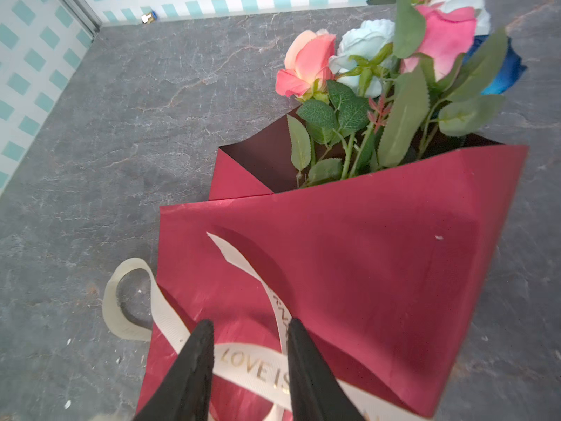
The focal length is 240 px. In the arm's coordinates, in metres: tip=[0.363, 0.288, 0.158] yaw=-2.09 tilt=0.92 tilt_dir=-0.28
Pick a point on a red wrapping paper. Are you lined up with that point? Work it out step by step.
Red wrapping paper: pixel (372, 250)
Spot straight below the gripper: (285, 325)
Gap right in the image ≈ 0.065 m
Gap up in the image ≈ 0.044 m
Image right, in the arm's axes = (cos(yaw), sin(yaw)) = (cos(-2.09), sin(-2.09)) = (-0.496, -0.868)
Image up, in the arm's axes = (-sin(yaw), cos(yaw)) = (0.868, -0.496)
Move = gap right × image right + gap up × image up = 0.065 × (-0.496, -0.868) + 0.044 × (0.868, -0.496) = (0.006, -0.078) m
New position = tip + move = (0.363, 0.288) + (0.006, -0.078) = (0.369, 0.210) m
Distance to move = √(0.006² + (-0.078)²) = 0.078 m
Lined up (within 0.02 m)? 0.078 ≥ 0.02, so no
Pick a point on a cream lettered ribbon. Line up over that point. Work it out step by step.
Cream lettered ribbon: pixel (252, 366)
Spot straight below the gripper: (285, 325)
Gap right in the image ≈ -0.019 m
Gap up in the image ≈ -0.021 m
Image right, in the arm's axes = (cos(yaw), sin(yaw)) = (cos(-2.09), sin(-2.09)) = (-0.496, -0.868)
Image up, in the arm's axes = (-sin(yaw), cos(yaw)) = (0.868, -0.496)
Move = gap right × image right + gap up × image up = -0.019 × (-0.496, -0.868) + (-0.021) × (0.868, -0.496) = (-0.009, 0.027) m
New position = tip + move = (0.363, 0.288) + (-0.009, 0.027) = (0.354, 0.315) m
Distance to move = √((-0.009)² + 0.027²) = 0.028 m
Lined up before moving (within 0.02 m)? 0.028 ≥ 0.02, so no
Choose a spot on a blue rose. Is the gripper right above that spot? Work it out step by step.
Blue rose: pixel (512, 71)
Spot straight below the gripper: (285, 325)
Gap right in the image ≈ 0.194 m
Gap up in the image ≈ 0.170 m
Image right, in the arm's axes = (cos(yaw), sin(yaw)) = (cos(-2.09), sin(-2.09)) = (-0.496, -0.868)
Image up, in the arm's axes = (-sin(yaw), cos(yaw)) = (0.868, -0.496)
Move = gap right × image right + gap up × image up = 0.194 × (-0.496, -0.868) + 0.170 × (0.868, -0.496) = (0.051, -0.253) m
New position = tip + move = (0.363, 0.288) + (0.051, -0.253) = (0.414, 0.035) m
Distance to move = √(0.051² + (-0.253)²) = 0.258 m
Lined up (within 0.02 m)? 0.258 ≥ 0.02, so no
